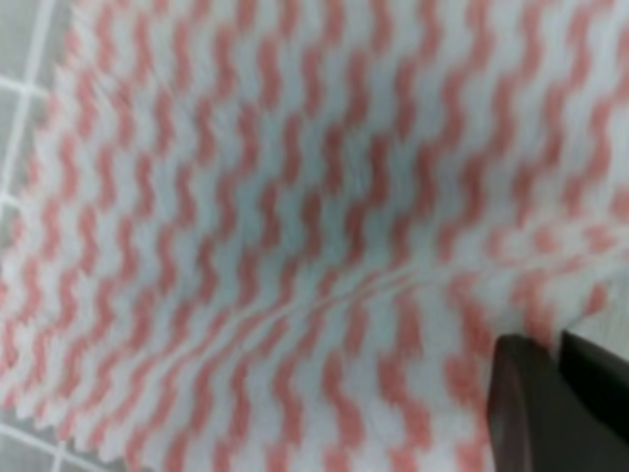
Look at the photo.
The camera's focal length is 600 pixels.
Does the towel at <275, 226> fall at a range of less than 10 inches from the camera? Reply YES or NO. YES.
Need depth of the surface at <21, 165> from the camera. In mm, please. Roughly 210 millimetres.
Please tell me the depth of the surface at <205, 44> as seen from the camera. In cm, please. Roughly 17.8 centimetres.
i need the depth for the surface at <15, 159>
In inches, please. Roughly 8.5 inches.
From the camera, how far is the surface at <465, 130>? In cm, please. Roughly 16.5 centimetres.
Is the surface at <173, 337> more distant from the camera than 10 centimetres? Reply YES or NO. YES.
